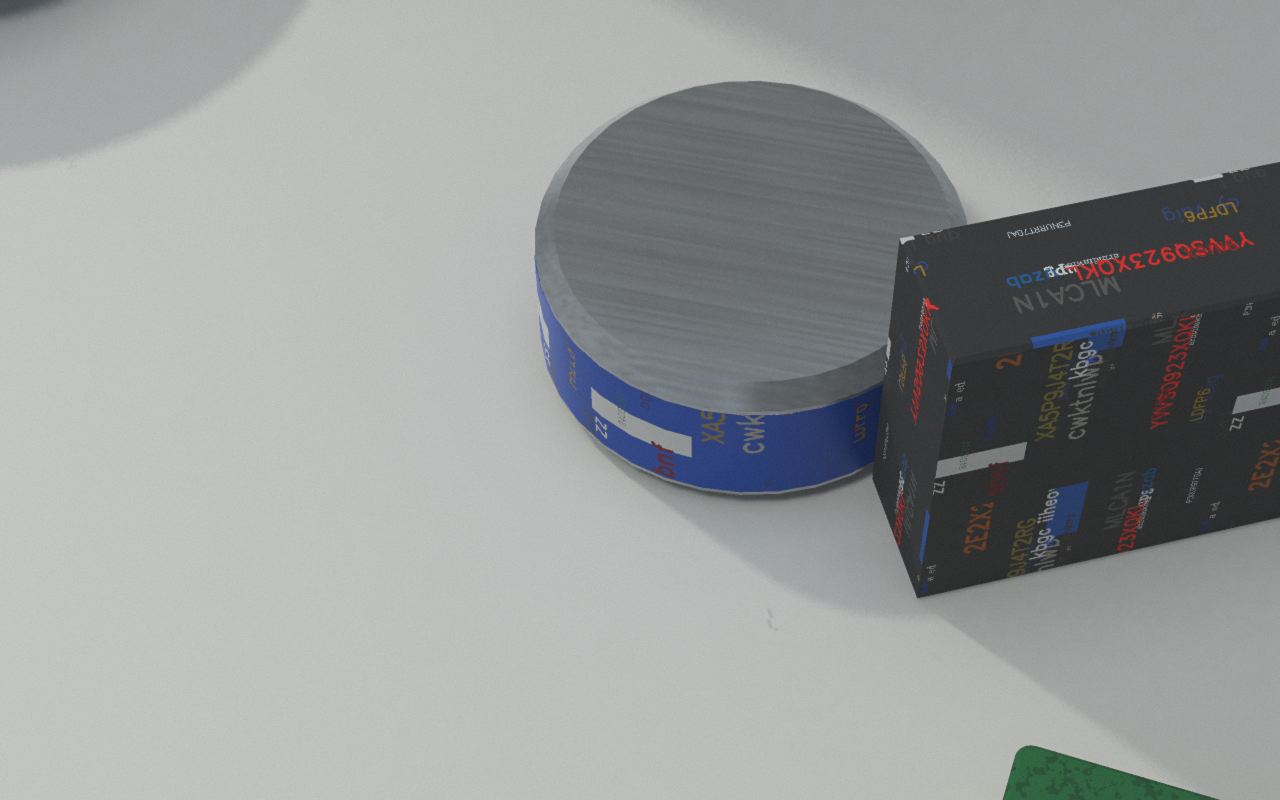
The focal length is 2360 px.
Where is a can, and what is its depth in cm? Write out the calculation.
Position in the image: (732, 281)
Endpoints: (652, 474), (803, 86)
Span in pixels = √((803 − 652)² + (474 − 86)²) = 416 px
Physical span ≈ 8.6 cm
Depth = focal length × physical span / span in pixels = 2360 × 8.6 / 416 = 48.8 cm
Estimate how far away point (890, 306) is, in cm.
44.5
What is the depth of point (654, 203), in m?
0.461
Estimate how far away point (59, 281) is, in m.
0.497
